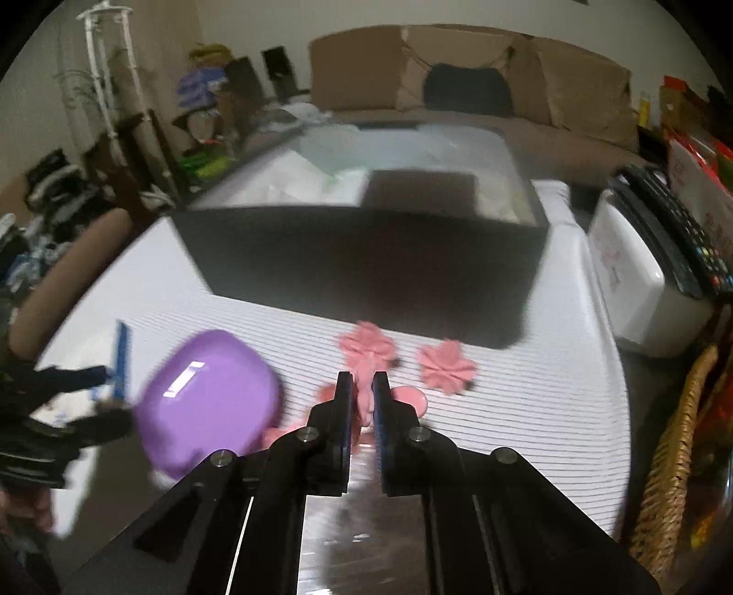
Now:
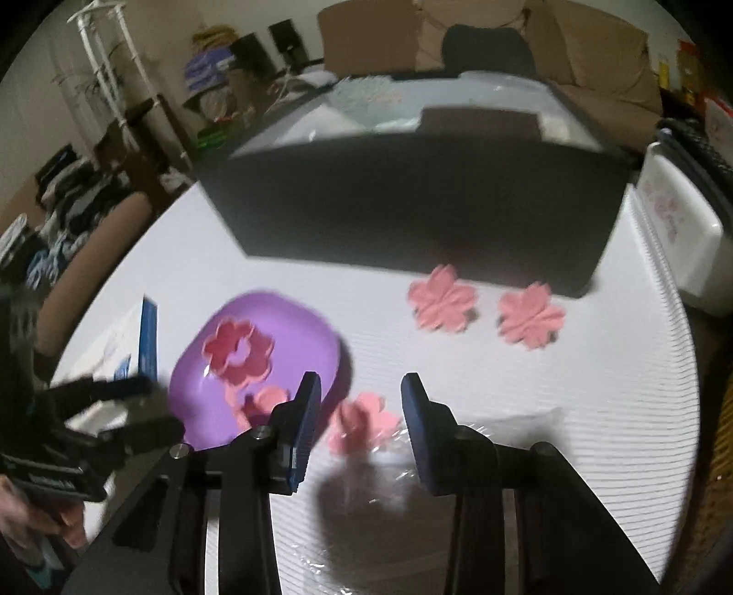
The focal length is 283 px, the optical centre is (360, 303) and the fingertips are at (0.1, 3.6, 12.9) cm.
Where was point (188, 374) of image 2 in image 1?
[150, 397]
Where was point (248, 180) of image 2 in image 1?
[209, 228]
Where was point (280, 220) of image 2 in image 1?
[235, 266]
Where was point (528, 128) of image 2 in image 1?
[464, 195]
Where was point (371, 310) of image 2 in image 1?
[306, 354]
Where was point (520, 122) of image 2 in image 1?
[458, 187]
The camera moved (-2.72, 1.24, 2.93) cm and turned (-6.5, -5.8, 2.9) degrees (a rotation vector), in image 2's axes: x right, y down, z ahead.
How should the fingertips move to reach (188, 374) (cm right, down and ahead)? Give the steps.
Same point in image 1: (150, 397)
Lens distortion: too large to triangulate
Estimated depth ≈ 19.5 cm
Right of the camera ≈ -14.1 cm
Down from the camera ≈ 5.7 cm
Offset = (right, down, depth) - fingertips = (-14.1, 5.7, 19.5) - (0.1, 3.6, 12.9) = (-14.2, 2.1, 6.6) cm
Between the fingers? no
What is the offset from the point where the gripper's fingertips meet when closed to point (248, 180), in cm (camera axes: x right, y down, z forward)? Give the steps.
Same point in image 1: (209, 228)
Lens distortion: too large to triangulate
Estimated depth ≈ 19.3 cm
Right of the camera ≈ -8.7 cm
Down from the camera ≈ -9.6 cm
Offset = (right, down, depth) - fingertips = (-8.7, -9.6, 19.3) - (0.1, 3.6, 12.9) = (-8.8, -13.2, 6.4) cm
Between the fingers? no
